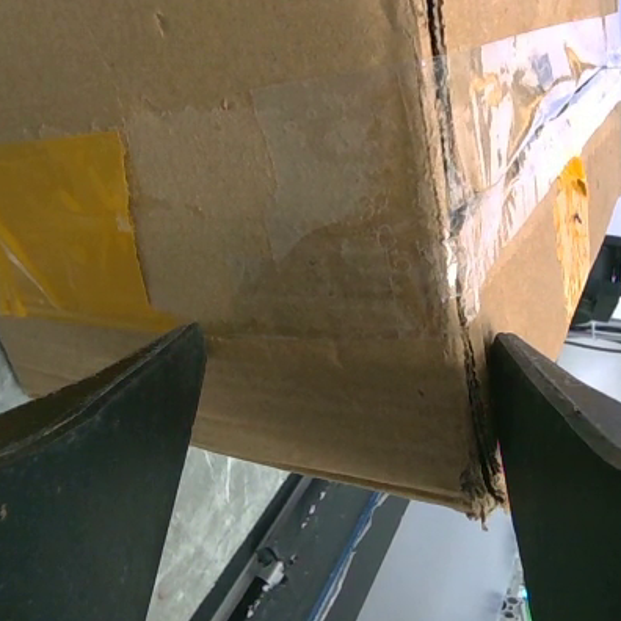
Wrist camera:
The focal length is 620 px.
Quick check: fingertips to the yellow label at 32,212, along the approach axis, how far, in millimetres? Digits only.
40
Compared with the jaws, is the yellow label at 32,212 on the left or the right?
left
